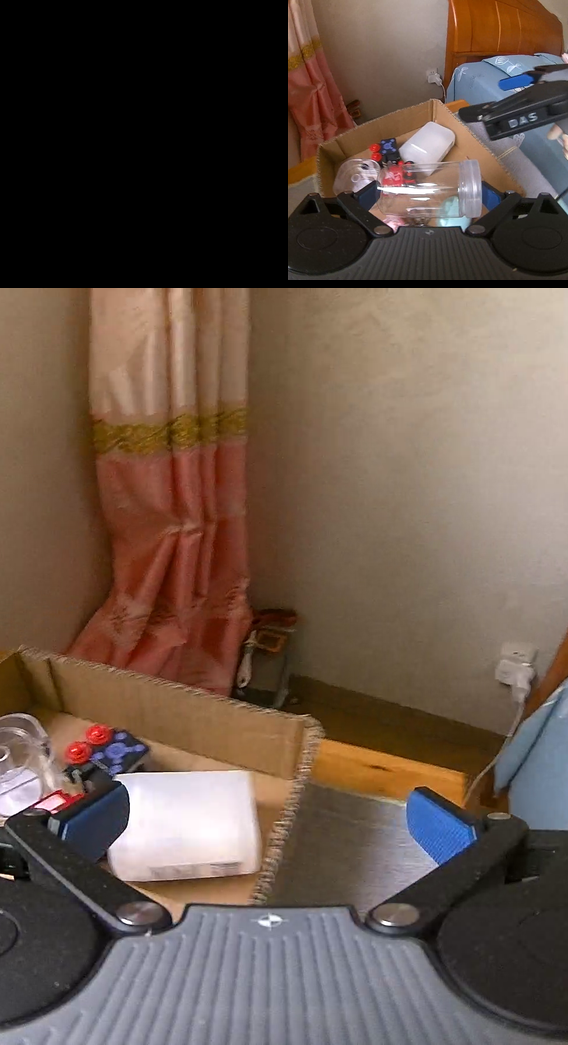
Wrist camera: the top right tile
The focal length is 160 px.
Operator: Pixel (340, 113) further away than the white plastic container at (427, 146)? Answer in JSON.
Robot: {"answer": true}
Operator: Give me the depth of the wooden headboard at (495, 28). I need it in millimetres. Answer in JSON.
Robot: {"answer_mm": 800}
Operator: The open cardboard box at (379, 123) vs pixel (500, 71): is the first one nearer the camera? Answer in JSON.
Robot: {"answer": true}
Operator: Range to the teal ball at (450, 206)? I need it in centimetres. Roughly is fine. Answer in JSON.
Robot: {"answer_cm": 12}
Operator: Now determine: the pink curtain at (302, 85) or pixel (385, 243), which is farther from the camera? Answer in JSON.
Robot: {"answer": "pink curtain at (302, 85)"}
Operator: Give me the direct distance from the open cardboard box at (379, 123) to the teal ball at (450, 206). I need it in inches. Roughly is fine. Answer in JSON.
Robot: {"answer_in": 9}
